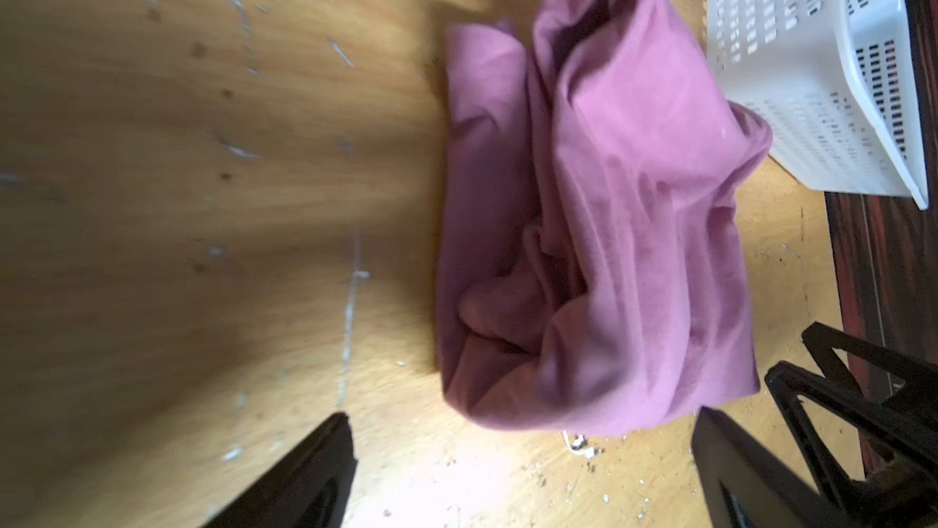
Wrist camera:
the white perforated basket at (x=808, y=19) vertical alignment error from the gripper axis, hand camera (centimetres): up: 9.6
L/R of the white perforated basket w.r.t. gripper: right
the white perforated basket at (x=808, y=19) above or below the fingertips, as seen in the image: above
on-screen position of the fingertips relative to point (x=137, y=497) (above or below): above
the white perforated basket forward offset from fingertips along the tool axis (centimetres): 20.5
